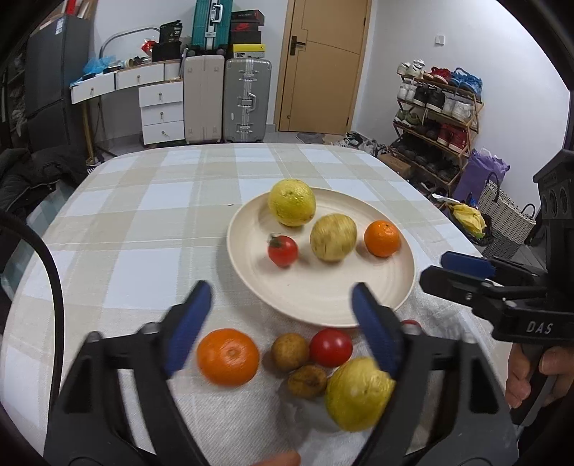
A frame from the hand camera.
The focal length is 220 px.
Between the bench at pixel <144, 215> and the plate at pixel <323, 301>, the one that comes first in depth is the plate.
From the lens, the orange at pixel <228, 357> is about 5.1 in away.
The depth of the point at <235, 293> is 8.4 in.
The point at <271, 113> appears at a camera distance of 84.2 in.
